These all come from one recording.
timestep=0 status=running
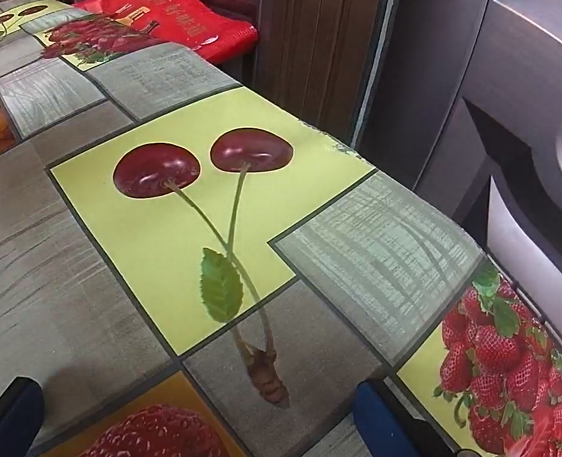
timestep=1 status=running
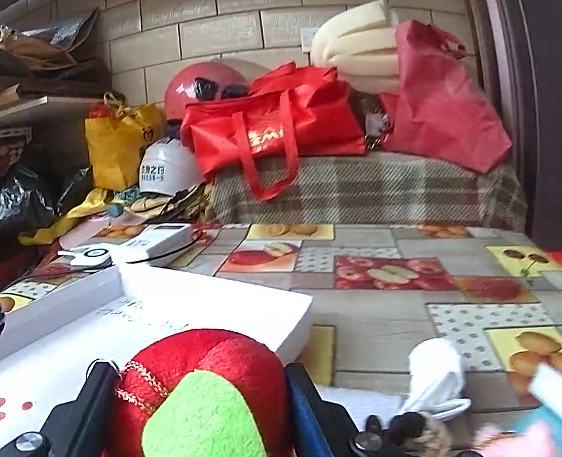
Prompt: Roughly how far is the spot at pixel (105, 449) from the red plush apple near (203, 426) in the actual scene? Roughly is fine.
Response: approx. 3 cm

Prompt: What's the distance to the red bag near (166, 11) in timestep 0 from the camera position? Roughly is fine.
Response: approx. 55 cm

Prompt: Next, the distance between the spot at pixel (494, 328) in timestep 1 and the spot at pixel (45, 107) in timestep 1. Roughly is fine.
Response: approx. 107 cm

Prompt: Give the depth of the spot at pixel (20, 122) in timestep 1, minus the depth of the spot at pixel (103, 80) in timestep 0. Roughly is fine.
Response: 74 cm

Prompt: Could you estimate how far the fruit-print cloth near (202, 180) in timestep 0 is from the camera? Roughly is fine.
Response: approx. 16 cm

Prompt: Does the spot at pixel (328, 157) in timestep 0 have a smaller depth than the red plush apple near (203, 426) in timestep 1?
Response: no

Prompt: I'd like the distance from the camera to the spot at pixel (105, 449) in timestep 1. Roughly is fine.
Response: approx. 8 cm

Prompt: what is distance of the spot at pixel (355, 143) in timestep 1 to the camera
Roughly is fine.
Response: approx. 81 cm

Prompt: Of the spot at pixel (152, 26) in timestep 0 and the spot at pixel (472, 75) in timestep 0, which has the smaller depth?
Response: the spot at pixel (472, 75) in timestep 0

